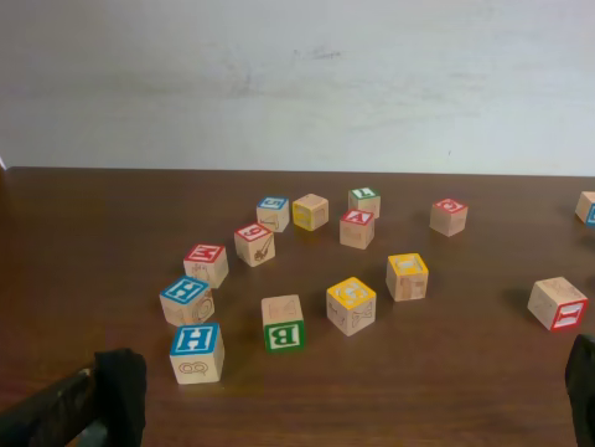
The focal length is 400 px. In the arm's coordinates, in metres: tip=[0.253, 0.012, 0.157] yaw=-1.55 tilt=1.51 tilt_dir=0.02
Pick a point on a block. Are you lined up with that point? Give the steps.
Block: pixel (198, 348)
Spot straight below the gripper: below the picture
Error right in the picture ≈ -0.098 m
Error up in the picture ≈ 0.133 m
Picture right, in the arm's axes = (cos(yaw), sin(yaw)) = (cos(-1.55), sin(-1.55)) = (0.021, -1.000)
Picture up, in the arm's axes = (-sin(yaw), cos(yaw)) = (1.000, 0.021)
Move = error right × picture right + error up × picture up = -0.098 × (0.021, -1.000) + 0.133 × (1.000, 0.021) = (0.131, 0.101) m
Goal = tip + move = (0.253, 0.012) + (0.131, 0.101) = (0.384, 0.113) m
Length of the move = √(0.131² + 0.101²) = 0.165 m
Lined up (within 0.02 m)? 0.165 ≥ 0.02, so no
